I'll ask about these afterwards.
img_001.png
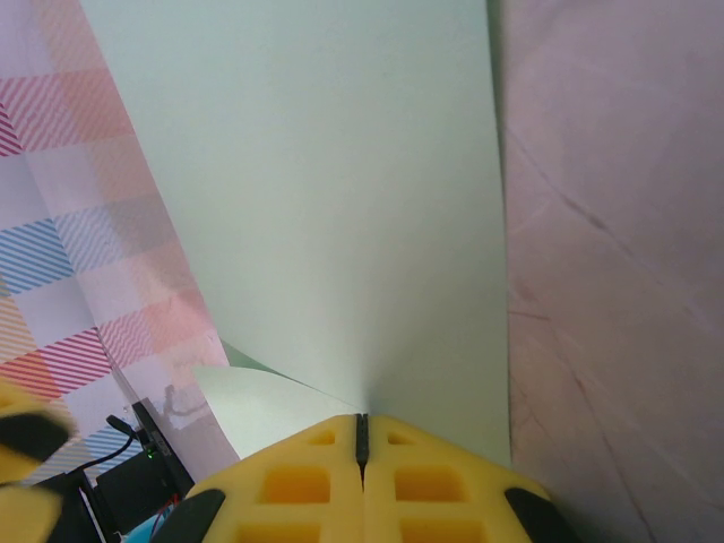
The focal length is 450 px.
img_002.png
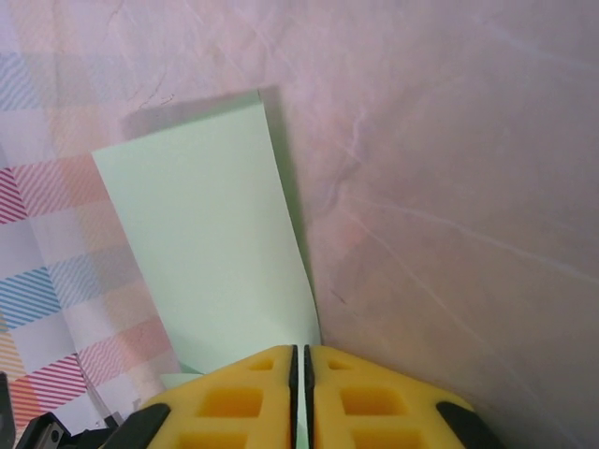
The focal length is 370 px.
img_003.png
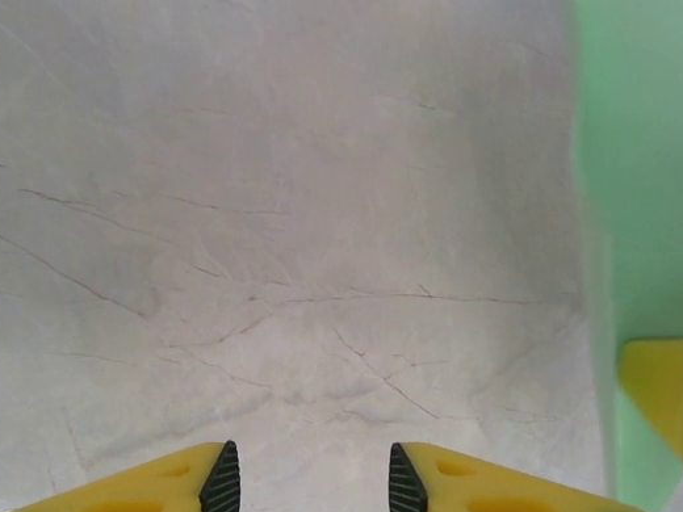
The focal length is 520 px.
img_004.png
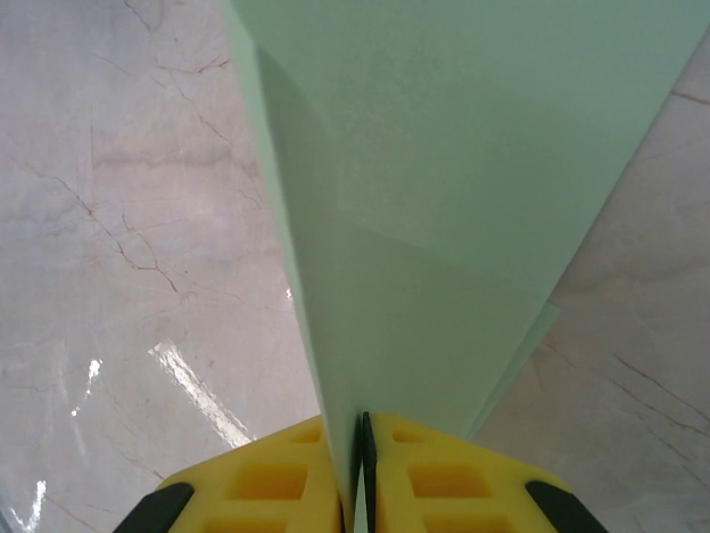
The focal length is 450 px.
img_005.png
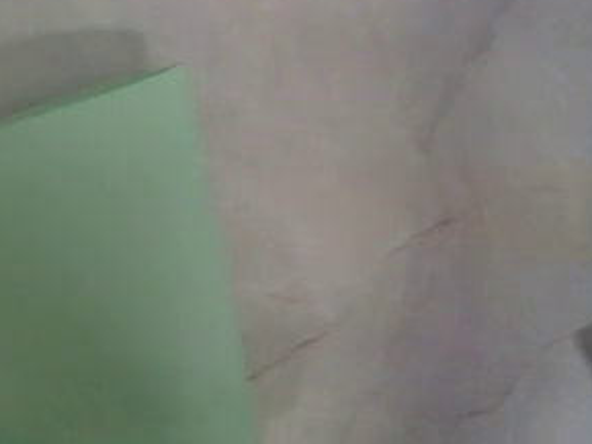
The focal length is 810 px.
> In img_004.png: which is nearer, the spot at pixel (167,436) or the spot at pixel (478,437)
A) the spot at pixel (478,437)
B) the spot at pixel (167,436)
A
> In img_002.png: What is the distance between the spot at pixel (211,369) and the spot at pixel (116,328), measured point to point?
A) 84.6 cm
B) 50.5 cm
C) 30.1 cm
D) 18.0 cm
D
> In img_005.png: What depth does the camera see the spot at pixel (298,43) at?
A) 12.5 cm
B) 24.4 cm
A
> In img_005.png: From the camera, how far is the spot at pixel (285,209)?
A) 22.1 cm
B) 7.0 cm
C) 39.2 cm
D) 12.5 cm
D
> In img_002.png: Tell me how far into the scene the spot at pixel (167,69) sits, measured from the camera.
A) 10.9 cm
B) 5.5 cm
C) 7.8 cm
A
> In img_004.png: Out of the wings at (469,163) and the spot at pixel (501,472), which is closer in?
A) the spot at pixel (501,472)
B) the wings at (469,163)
A
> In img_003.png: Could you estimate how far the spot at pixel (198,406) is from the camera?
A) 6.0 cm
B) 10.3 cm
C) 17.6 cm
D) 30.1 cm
C
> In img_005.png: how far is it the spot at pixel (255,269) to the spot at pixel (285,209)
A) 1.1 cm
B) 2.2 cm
A
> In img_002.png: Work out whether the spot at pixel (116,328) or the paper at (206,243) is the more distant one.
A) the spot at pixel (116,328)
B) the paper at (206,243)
A
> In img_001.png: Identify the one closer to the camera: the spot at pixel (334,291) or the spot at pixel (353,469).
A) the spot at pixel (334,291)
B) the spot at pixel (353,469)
B
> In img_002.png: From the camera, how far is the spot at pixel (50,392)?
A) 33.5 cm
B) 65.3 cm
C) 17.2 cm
B
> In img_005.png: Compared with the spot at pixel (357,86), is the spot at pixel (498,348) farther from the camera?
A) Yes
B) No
A
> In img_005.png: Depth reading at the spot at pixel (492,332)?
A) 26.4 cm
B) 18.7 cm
B
